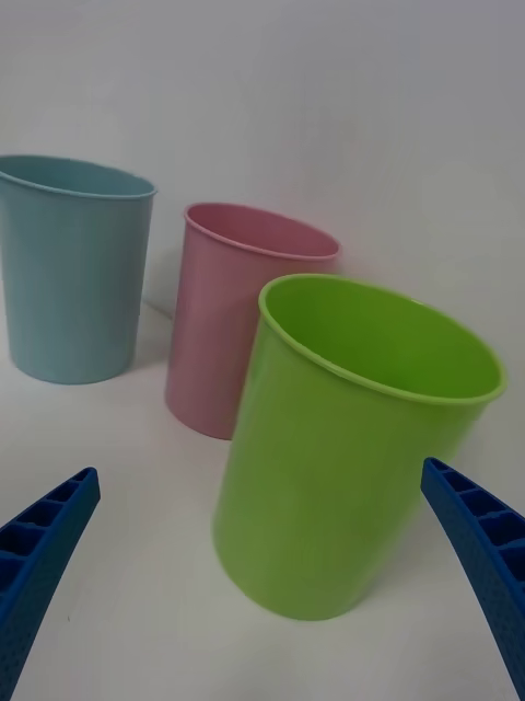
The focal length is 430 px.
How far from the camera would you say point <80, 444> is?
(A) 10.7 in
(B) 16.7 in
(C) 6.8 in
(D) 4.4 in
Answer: B
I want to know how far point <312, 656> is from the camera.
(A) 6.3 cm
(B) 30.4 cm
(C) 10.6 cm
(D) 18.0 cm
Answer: B
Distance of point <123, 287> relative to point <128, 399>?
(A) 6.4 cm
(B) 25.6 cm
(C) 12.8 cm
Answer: C
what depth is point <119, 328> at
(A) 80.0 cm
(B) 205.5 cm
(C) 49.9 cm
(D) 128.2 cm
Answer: C
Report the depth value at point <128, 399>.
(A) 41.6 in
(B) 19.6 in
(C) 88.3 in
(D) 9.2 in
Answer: B
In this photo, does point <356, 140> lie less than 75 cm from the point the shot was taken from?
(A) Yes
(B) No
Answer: A
